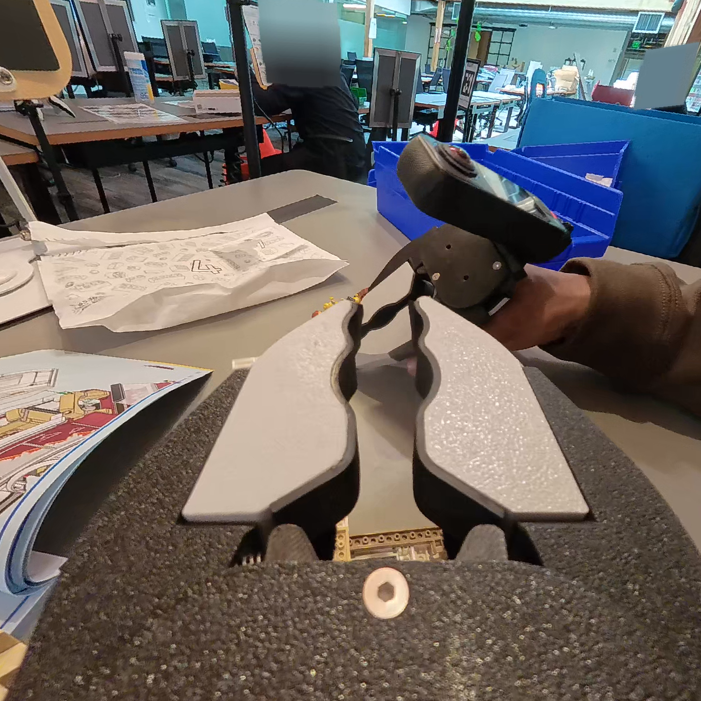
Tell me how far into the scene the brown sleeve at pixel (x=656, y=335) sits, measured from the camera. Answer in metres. The camera is separated from the brown sleeve at pixel (x=656, y=335) by 0.248 m.
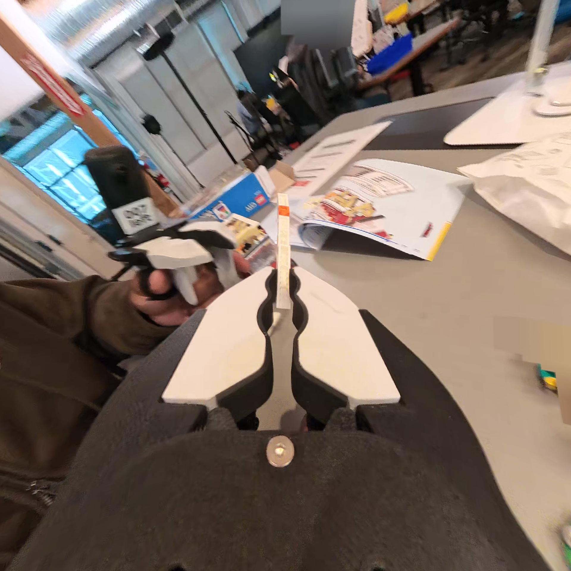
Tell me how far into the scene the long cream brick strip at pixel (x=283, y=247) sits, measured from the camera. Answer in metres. The camera is separated from the long cream brick strip at pixel (x=283, y=247) by 0.162 m.
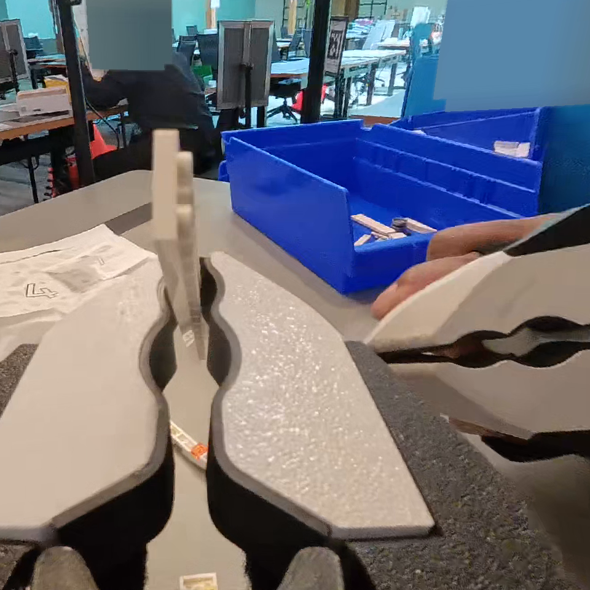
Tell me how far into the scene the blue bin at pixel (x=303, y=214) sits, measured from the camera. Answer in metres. The camera is separated from the blue bin at pixel (x=303, y=214) by 0.498 m.
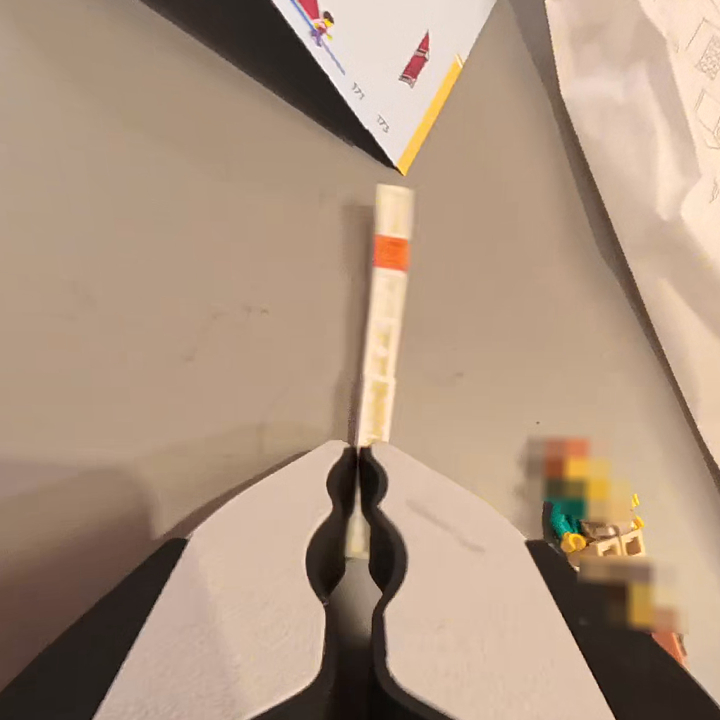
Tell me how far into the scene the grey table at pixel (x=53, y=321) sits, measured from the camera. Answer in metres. The camera is separated from the grey table at pixel (x=53, y=321) by 0.143 m.
